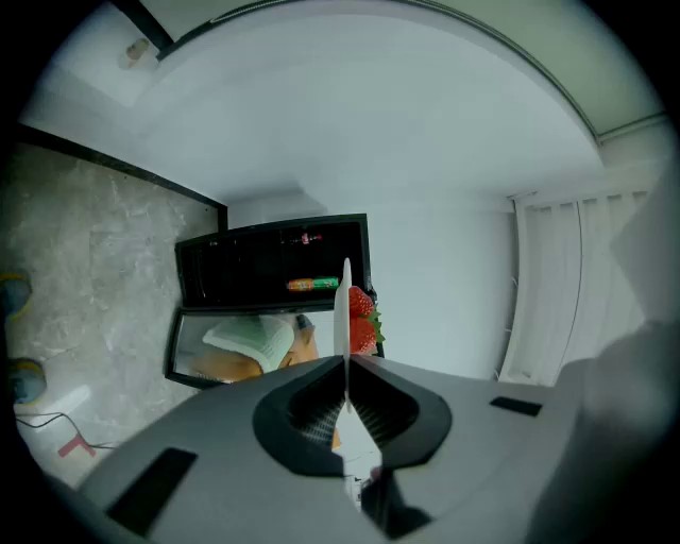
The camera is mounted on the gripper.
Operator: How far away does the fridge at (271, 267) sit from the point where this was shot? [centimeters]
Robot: approx. 89.9 cm
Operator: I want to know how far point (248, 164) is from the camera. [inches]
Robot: approx. 26.5 in
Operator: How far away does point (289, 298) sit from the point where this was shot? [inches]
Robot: approx. 27.5 in
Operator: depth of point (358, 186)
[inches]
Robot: approx. 41.9 in
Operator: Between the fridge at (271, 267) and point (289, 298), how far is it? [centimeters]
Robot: approx. 30.6 cm
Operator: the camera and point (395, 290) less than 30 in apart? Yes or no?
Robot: no
